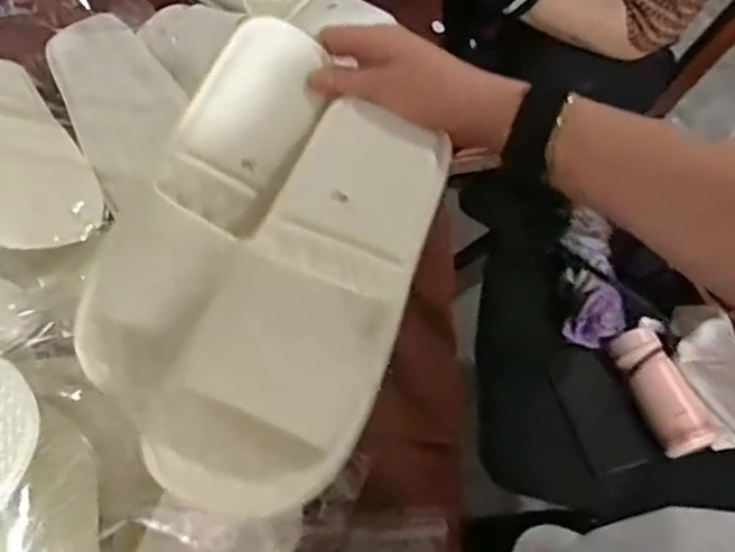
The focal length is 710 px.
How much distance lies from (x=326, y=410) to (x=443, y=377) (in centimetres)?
29.6

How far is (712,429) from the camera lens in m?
0.933

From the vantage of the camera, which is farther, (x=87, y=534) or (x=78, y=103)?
(x=78, y=103)

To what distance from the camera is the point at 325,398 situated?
0.378 metres

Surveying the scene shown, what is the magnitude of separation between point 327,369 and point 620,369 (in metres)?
0.687

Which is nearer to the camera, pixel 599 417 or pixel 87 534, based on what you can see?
pixel 87 534

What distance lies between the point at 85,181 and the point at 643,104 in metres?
0.800

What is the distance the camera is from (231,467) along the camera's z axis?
38.2 centimetres

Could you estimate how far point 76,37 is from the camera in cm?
70.0

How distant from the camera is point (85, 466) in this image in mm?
490

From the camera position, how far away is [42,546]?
1.551ft

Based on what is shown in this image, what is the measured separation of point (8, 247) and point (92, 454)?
195mm

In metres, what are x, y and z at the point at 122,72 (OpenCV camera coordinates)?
(-0.246, -0.203, 0.682)

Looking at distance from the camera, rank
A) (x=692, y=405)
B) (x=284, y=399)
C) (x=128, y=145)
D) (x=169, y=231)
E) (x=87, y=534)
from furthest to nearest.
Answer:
(x=692, y=405) → (x=128, y=145) → (x=87, y=534) → (x=169, y=231) → (x=284, y=399)

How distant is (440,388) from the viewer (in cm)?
65.4

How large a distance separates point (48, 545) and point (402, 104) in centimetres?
38.0

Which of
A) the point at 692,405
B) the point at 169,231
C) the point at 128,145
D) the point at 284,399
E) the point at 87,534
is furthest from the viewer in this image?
the point at 692,405

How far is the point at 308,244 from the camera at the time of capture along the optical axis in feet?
1.418

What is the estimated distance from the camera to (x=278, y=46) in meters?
0.458

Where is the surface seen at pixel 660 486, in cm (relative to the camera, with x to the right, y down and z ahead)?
(35.6, 25.8, 94.1)

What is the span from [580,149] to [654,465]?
65.0 centimetres

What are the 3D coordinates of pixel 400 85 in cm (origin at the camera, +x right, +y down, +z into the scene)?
(1.9, -12.4, 46.5)

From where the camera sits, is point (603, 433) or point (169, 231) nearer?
point (169, 231)
